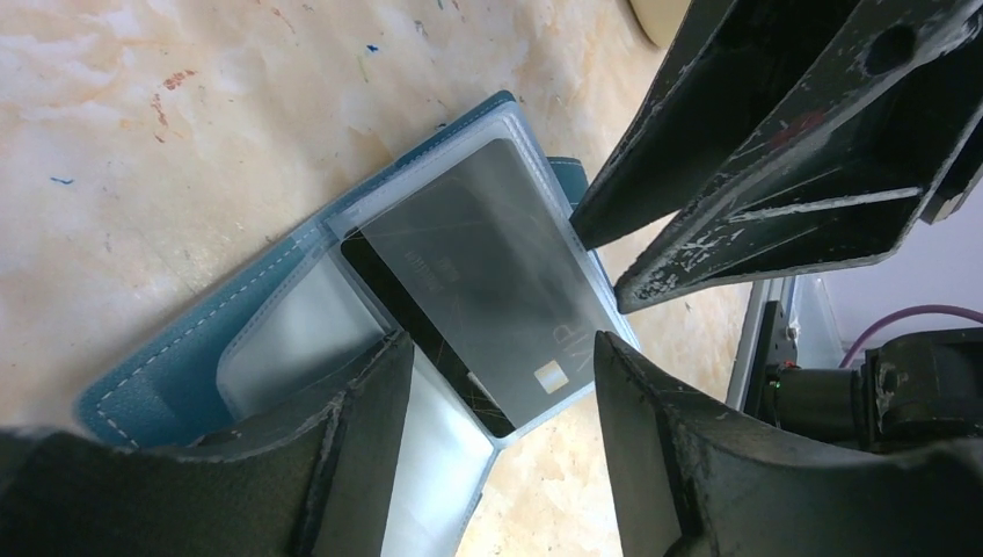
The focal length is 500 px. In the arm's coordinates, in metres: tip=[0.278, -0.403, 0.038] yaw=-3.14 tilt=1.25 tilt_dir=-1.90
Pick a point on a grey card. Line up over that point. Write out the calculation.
Grey card: pixel (487, 291)
Going straight down, the gripper lands at: (485, 345)
Error right in the image ≈ -0.005 m
Error up in the image ≈ 0.015 m
Image right, in the arm's axes = (cos(yaw), sin(yaw)) = (cos(-3.14), sin(-3.14)) = (-1.000, -0.002)
Image up, in the arm's axes = (-sin(yaw), cos(yaw)) = (0.002, -1.000)
Move = error right × image right + error up × image up = -0.005 × (-1.000, -0.002) + 0.015 × (0.002, -1.000) = (0.005, -0.015) m
Goal = tip + move = (0.278, -0.403) + (0.005, -0.015) = (0.283, -0.418) m
Distance to move = √(0.005² + (-0.015)²) = 0.016 m
Already lined up (within 0.02 m)? 0.016 < 0.02, so yes
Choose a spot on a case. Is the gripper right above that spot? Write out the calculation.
Case: pixel (174, 371)
Going straight down, the gripper lands at: (485, 345)
Error right in the image ≈ -0.078 m
Error up in the image ≈ -0.011 m
Image right, in the arm's axes = (cos(yaw), sin(yaw)) = (cos(-3.14), sin(-3.14)) = (-1.000, -0.002)
Image up, in the arm's axes = (-sin(yaw), cos(yaw)) = (0.002, -1.000)
Move = error right × image right + error up × image up = -0.078 × (-1.000, -0.002) + (-0.011) × (0.002, -1.000) = (0.078, 0.011) m
Goal = tip + move = (0.278, -0.403) + (0.078, 0.011) = (0.356, -0.392) m
Distance to move = √(0.078² + 0.011²) = 0.079 m
Lined up (within 0.02 m)? 0.079 ≥ 0.02, so no
